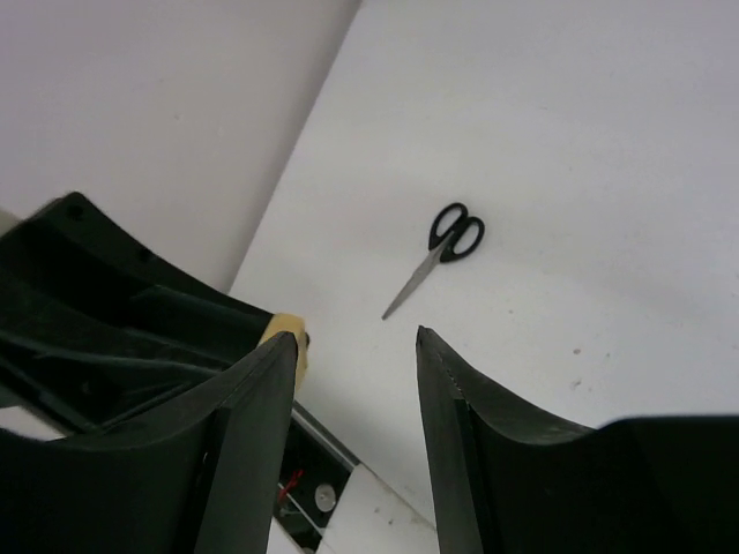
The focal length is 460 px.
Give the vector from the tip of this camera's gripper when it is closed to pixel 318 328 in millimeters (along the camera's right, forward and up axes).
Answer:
(-64, 445, -43)

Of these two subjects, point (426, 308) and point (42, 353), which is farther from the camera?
point (426, 308)

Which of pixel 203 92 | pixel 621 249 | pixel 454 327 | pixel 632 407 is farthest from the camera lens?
pixel 203 92

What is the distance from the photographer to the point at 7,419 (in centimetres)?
60.6

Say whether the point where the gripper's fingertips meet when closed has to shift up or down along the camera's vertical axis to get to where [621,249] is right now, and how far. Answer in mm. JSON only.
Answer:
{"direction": "up", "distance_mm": 45}

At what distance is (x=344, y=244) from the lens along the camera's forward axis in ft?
1.982

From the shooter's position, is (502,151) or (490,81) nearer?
(502,151)

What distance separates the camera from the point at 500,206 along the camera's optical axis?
470mm

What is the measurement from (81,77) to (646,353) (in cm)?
67.5

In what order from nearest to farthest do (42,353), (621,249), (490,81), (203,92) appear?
(42,353), (621,249), (490,81), (203,92)

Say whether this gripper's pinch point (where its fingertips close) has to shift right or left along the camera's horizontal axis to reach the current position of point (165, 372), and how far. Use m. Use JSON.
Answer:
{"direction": "left", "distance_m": 0.075}

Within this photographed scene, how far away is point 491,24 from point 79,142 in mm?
532

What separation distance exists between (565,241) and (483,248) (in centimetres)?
8.2

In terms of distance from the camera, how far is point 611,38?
1.448 feet

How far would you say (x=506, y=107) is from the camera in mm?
498

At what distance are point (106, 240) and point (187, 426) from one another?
0.509ft

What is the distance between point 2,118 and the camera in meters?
0.516

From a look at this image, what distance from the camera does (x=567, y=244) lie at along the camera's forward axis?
1.364ft

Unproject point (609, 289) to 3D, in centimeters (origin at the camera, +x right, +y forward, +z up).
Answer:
(20.1, 38.3, -0.8)

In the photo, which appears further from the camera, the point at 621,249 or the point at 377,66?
the point at 377,66

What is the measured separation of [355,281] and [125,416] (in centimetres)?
39.9

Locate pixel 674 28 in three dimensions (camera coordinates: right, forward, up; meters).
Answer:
(0.272, 0.405, 0.226)

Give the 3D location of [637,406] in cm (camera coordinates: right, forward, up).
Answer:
(20.5, 34.8, -9.8)

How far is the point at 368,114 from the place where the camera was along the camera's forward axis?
0.643 m

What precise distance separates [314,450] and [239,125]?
0.488m

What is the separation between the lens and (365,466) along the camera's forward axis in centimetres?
49.2

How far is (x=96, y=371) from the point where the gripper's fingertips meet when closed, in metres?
0.117
